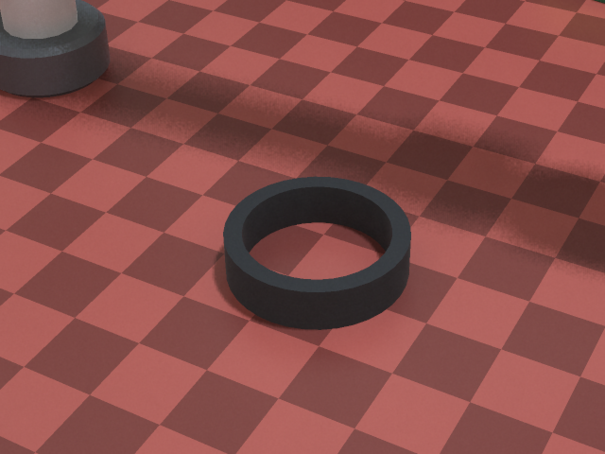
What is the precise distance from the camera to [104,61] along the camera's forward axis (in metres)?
0.74

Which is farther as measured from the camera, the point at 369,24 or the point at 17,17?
the point at 369,24

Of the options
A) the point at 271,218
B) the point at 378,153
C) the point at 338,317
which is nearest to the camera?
the point at 338,317

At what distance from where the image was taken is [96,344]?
1.792ft

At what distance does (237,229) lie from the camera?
57.6 centimetres

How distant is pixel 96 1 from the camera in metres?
0.83

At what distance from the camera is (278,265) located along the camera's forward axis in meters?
0.59

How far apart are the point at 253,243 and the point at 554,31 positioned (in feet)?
1.01

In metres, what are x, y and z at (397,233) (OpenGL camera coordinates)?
(0.048, -0.003, -0.572)

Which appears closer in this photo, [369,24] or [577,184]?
[577,184]

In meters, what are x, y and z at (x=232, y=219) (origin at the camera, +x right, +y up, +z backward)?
(-0.036, 0.004, -0.583)

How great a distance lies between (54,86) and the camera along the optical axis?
2.362 feet

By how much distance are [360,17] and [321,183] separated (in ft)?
0.78

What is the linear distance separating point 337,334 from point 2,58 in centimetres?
30.4

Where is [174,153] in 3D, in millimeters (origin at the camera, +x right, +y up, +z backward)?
(-76, 43, -675)

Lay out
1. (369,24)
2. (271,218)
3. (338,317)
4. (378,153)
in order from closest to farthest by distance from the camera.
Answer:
(338,317), (271,218), (378,153), (369,24)

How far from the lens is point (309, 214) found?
2.019ft

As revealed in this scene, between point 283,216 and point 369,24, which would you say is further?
point 369,24

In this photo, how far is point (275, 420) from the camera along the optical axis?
506mm

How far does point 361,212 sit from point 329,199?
1.9 cm

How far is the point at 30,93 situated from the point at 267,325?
0.26 m

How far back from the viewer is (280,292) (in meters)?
0.54
